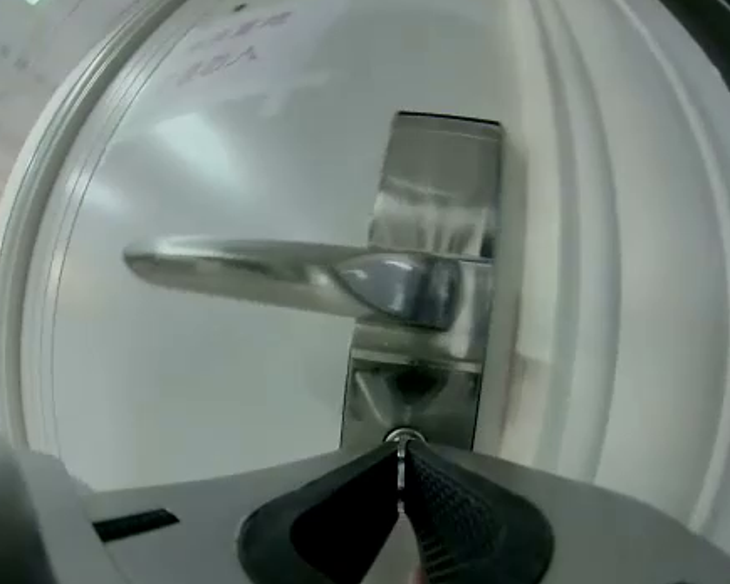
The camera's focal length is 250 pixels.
Prompt: At which pixel can you see the metal lock plate, and how far away, in metres?
Response: (442, 175), 0.134 m

Prompt: i need the depth for point (603, 390)
[metres]
Response: 0.071 m

Prompt: At which pixel can you see a silver lever handle, and how far away, in metres?
Response: (299, 272), 0.072 m

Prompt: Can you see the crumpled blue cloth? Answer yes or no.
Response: no

